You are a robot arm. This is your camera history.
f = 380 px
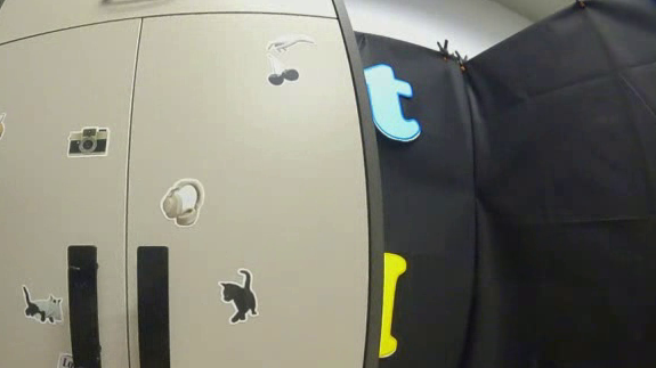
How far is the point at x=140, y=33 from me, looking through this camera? Approximately 36.7 cm
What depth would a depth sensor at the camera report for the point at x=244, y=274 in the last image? Approximately 32.6 cm
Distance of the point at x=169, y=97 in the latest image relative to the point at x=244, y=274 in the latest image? Approximately 22.3 cm
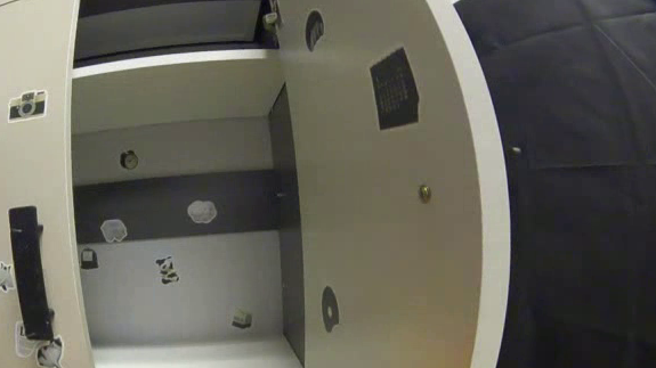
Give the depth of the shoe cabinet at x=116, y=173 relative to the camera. Approximately 48.9 cm
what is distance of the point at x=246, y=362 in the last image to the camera Approximately 42.1 cm
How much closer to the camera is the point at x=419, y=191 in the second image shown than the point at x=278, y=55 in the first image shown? 24.5 cm
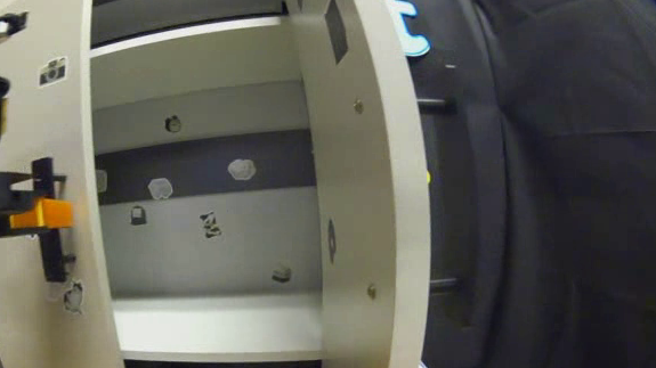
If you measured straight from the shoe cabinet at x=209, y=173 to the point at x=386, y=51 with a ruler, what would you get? Approximately 48.6 cm
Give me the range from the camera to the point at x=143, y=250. Approximately 55.4 cm
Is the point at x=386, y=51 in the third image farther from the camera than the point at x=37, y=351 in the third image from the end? No
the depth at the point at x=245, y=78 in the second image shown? Approximately 41.0 cm
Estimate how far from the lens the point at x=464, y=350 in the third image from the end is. Approximately 86.5 cm
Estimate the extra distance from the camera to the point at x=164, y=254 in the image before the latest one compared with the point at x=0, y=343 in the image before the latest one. Approximately 27.3 cm
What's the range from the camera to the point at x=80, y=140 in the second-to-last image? Approximately 48.0 cm
